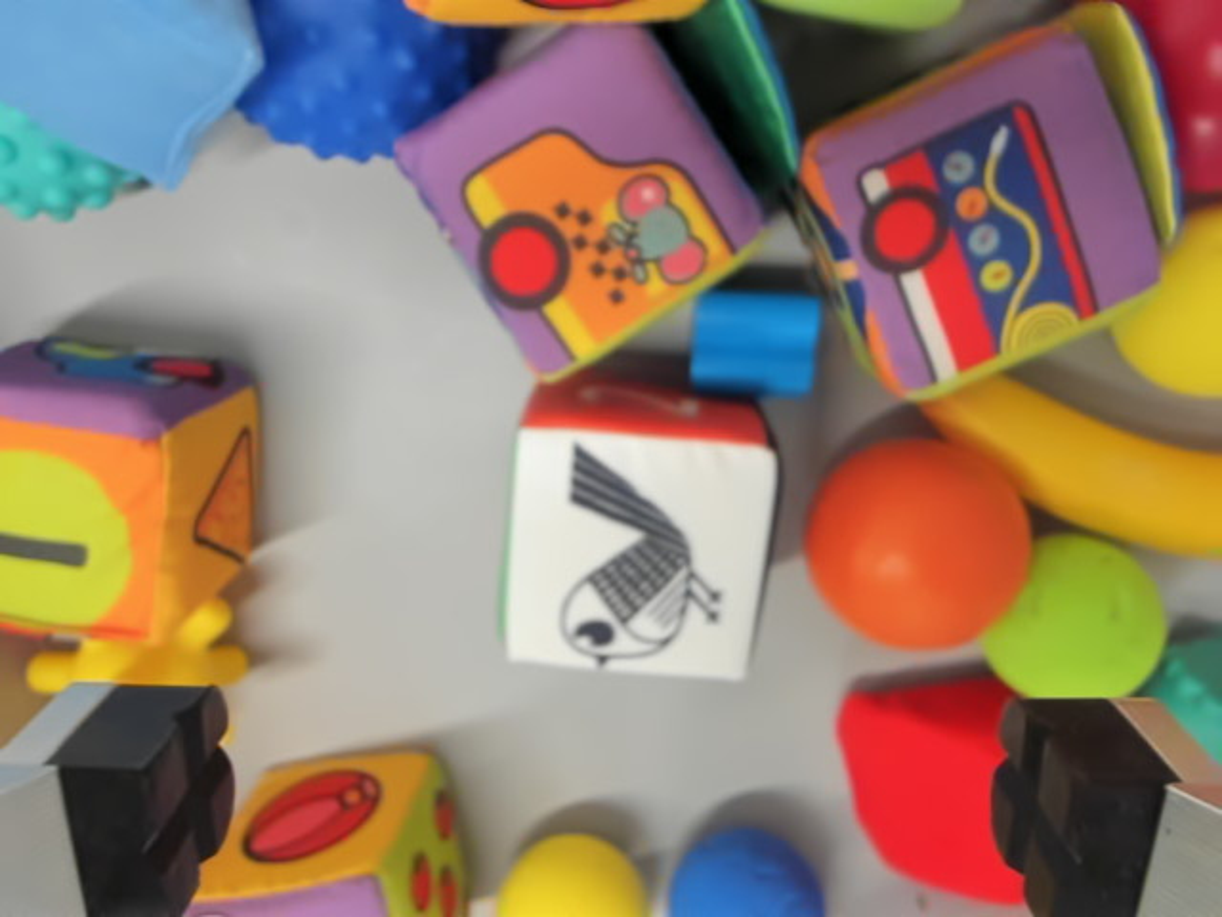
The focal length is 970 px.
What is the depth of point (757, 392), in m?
0.33
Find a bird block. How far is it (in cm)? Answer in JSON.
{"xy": [642, 511], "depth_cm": 28.8}
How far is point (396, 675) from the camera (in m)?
0.39
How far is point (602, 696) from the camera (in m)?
0.39
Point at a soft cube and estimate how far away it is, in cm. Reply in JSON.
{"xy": [128, 447], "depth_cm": 29.1}
